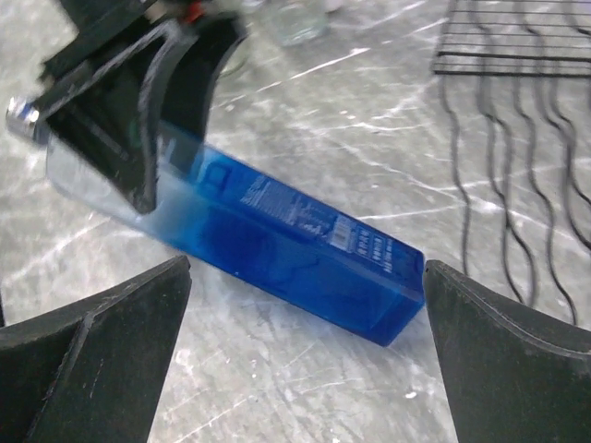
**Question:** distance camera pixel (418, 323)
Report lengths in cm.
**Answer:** 33.1 centimetres.

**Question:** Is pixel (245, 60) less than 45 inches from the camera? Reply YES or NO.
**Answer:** YES.

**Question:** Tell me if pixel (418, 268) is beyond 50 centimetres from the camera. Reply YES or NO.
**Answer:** NO.

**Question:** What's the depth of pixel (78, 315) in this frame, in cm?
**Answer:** 9.4 centimetres.

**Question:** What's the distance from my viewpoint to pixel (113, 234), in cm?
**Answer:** 38.1 centimetres.

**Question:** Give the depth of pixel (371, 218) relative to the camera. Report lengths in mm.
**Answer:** 373 millimetres.

